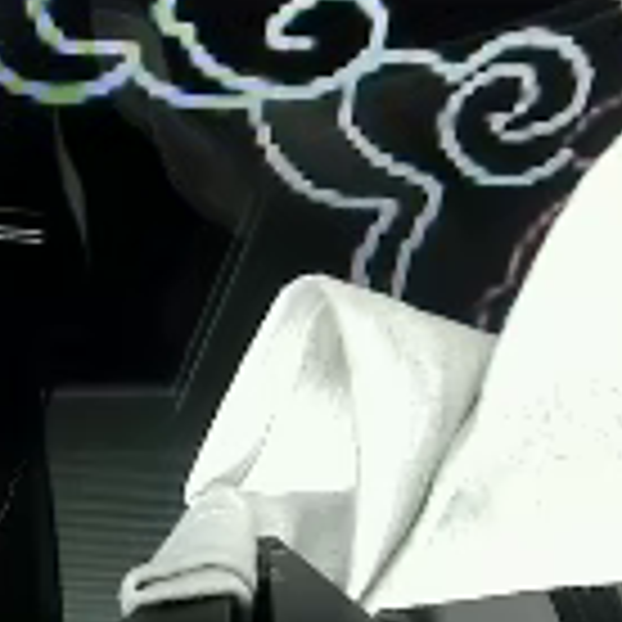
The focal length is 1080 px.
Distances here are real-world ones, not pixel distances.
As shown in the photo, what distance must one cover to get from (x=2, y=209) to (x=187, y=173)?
3.9 cm

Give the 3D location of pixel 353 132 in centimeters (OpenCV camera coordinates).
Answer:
(0.9, -3.7, 22.9)

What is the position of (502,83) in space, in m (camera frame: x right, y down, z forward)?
(0.039, -0.046, 0.229)

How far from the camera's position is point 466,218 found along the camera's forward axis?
0.809 feet

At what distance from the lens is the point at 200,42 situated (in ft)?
0.694

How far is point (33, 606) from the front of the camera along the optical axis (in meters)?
0.293

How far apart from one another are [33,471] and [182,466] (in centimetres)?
3.7

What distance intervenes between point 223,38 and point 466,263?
0.260 feet

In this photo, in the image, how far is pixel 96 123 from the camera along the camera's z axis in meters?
0.217

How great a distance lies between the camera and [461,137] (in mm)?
234

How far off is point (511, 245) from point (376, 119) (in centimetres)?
4.8

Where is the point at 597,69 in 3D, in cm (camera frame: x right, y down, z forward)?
(5.8, -4.9, 23.1)

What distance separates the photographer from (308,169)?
0.232 m

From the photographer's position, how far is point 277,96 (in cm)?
22.1

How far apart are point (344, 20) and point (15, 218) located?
0.078 metres

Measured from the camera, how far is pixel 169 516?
11.09 inches

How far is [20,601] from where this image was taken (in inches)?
11.46

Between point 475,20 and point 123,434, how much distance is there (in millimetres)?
125
